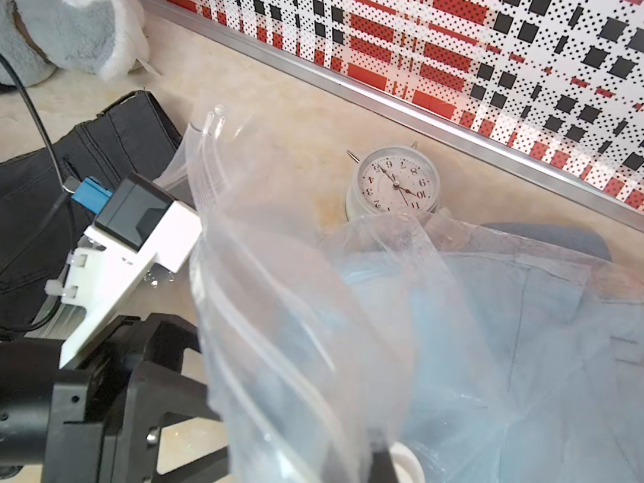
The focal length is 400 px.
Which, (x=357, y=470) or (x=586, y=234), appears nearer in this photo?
(x=357, y=470)

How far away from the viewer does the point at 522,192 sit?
0.517m

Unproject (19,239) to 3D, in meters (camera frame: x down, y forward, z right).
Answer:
(-0.002, 0.470, -0.335)

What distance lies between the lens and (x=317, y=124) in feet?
1.917

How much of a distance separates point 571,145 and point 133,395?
56.9 centimetres

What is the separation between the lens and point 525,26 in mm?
439

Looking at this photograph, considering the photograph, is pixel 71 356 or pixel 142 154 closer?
pixel 71 356

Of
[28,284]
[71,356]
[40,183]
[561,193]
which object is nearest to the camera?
[71,356]

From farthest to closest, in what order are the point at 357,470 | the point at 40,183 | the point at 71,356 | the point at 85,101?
the point at 85,101 → the point at 40,183 → the point at 71,356 → the point at 357,470

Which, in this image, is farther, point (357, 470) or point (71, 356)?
point (71, 356)

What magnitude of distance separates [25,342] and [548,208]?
544mm

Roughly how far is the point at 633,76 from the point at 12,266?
70.6cm

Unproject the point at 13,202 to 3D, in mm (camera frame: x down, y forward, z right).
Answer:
(-42, 485, -351)

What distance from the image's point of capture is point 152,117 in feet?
1.706

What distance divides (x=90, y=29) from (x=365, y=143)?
1.248 feet

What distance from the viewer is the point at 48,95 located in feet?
1.996

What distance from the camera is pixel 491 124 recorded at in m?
0.561

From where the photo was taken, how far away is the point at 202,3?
26.61 inches

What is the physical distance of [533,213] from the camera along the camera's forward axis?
0.502 metres

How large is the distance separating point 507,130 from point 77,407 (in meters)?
0.566

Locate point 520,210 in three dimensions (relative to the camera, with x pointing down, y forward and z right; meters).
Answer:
(-0.038, 0.505, 0.263)

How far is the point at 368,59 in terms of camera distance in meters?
0.589

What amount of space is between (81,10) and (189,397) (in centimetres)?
52.7
